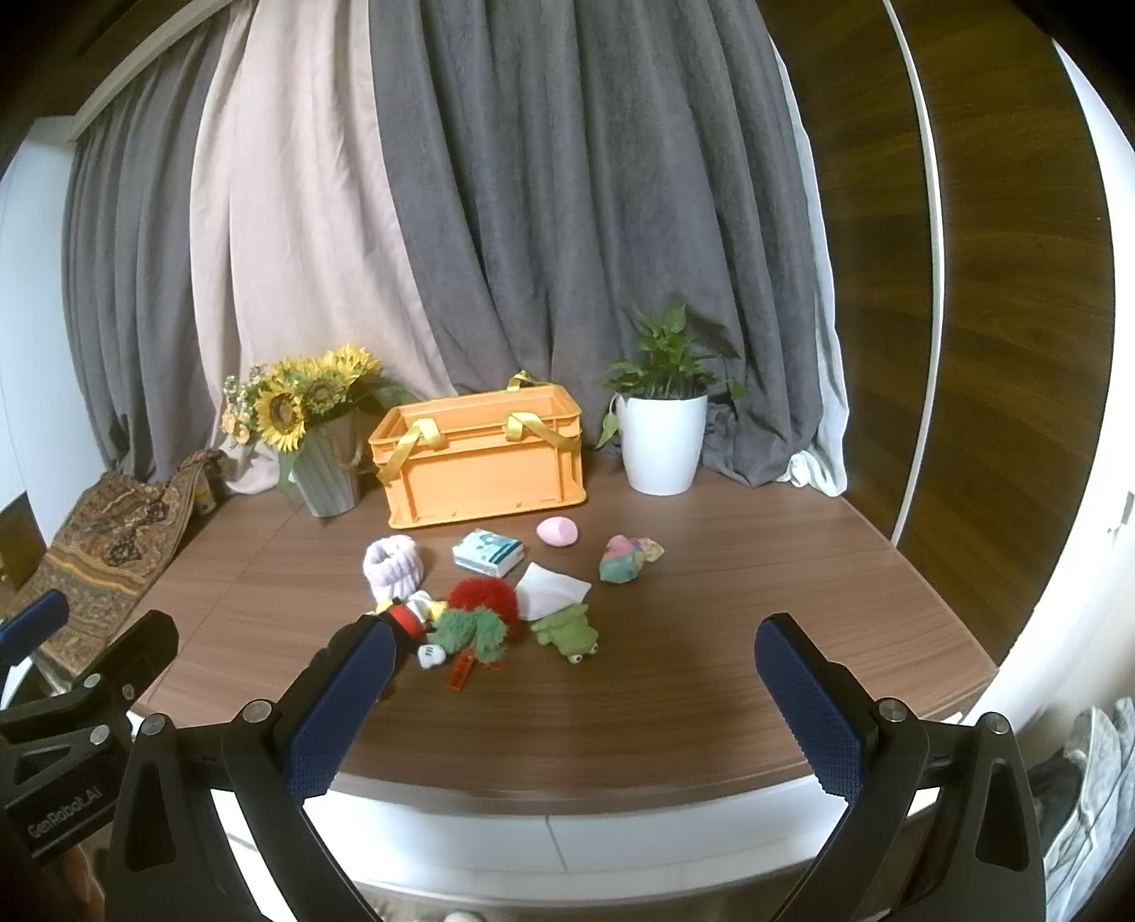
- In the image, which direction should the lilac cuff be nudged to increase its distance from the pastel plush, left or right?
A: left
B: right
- A
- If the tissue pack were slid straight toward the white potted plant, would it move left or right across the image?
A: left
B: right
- B
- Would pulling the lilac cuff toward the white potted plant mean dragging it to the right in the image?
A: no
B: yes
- B
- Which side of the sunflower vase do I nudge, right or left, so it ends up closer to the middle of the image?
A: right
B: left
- B
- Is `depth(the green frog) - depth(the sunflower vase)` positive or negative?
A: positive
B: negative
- B
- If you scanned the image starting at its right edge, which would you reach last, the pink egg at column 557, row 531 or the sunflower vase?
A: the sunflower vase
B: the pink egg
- A
